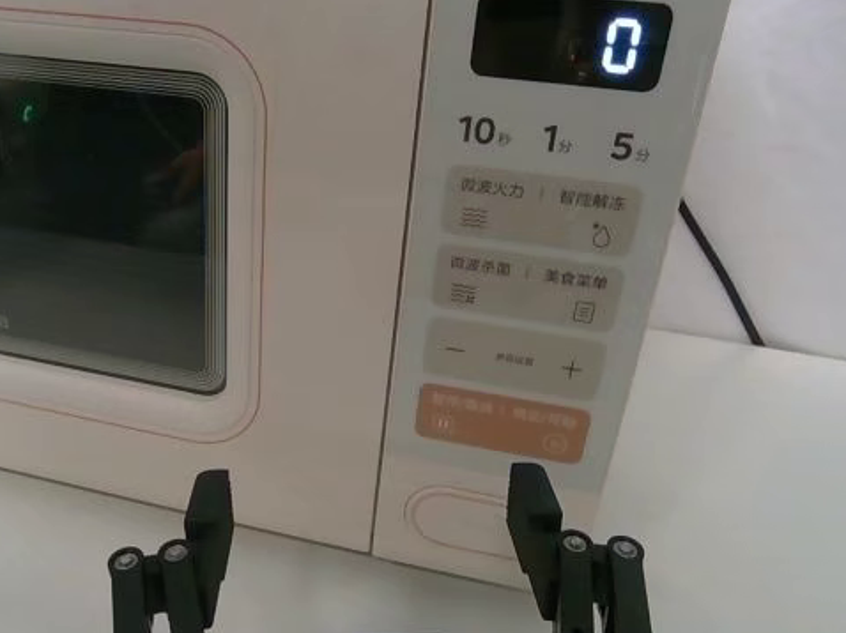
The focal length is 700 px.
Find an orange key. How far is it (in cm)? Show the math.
Pixel: (494, 427)
Opposite edges: (419, 409), (586, 438)
Span in the image = √((586 - 419)² + (438 - 409)²) = 169 px
Physical span ≈ 5.8 cm
Depth = focal length × physical span / span in the image = 700 × 5.8 / 169 = 24.0 cm
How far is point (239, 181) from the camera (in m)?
0.238
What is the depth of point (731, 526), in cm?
33.6
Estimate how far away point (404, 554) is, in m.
0.277
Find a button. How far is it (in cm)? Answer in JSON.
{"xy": [469, 524], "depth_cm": 26.5}
